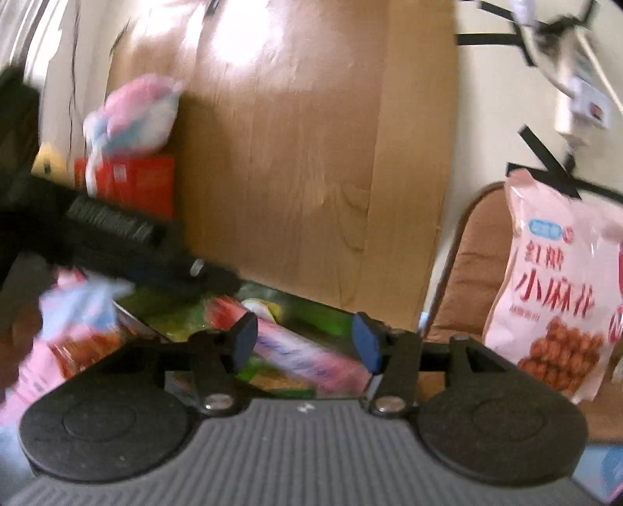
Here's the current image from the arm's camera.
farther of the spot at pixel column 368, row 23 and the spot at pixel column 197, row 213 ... spot at pixel column 197, row 213
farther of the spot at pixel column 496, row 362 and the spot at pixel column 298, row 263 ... spot at pixel column 298, row 263
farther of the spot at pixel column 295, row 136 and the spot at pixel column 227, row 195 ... spot at pixel column 227, row 195
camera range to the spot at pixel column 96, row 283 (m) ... 0.350
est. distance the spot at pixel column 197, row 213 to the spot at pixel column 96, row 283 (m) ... 0.199
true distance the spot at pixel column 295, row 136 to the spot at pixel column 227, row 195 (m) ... 0.137
